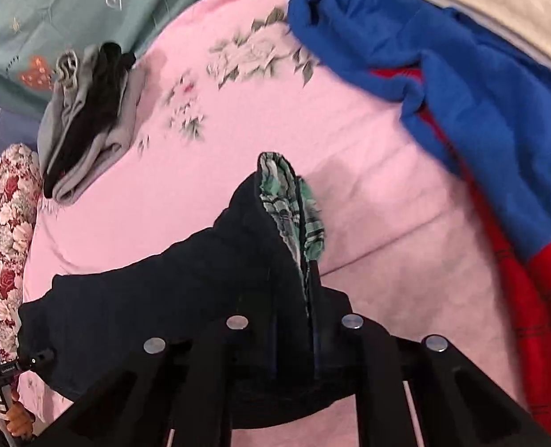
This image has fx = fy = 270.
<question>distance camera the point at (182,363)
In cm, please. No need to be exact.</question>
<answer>It's about 7cm away.</answer>
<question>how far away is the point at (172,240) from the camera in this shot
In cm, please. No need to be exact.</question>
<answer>Maybe 25cm.</answer>
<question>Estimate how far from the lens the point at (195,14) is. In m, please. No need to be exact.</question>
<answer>Its depth is about 0.39m.</answer>
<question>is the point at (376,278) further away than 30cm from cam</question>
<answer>no</answer>
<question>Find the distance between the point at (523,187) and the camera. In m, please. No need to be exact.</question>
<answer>Close to 0.11m.</answer>
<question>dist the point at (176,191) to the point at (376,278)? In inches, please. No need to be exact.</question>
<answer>9in</answer>
